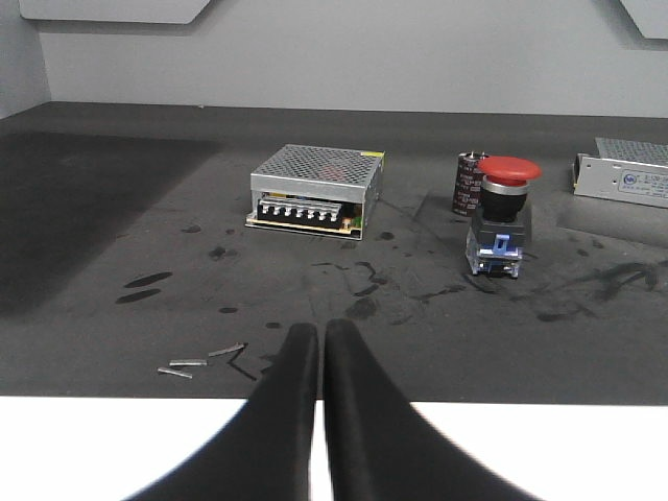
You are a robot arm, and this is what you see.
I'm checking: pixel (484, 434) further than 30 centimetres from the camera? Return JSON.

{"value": false}

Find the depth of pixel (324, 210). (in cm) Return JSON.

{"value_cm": 40.6}

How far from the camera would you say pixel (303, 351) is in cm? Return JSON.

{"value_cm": 10.0}

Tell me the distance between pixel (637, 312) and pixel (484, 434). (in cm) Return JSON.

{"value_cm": 18.6}

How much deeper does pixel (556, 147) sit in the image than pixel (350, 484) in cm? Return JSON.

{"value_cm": 62.5}

